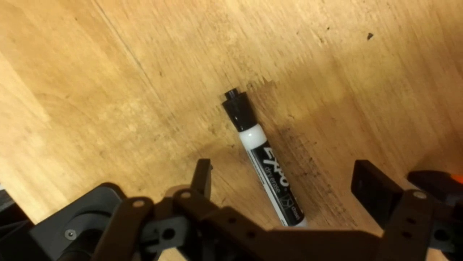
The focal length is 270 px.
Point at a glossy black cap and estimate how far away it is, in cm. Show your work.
Location: (237, 104)
Endpoints: (230, 90), (248, 128)
Span in the image = sqrt((248 - 230)**2 + (128 - 90)**2) = 42 px
Actual span ~ 2.8 cm
Distance from the camera = focal length * actual span / span in the image = 270 * 2.8 / 42 = 18.0 cm
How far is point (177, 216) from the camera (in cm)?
11.0
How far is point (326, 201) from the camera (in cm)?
20.2
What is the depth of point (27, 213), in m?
0.217
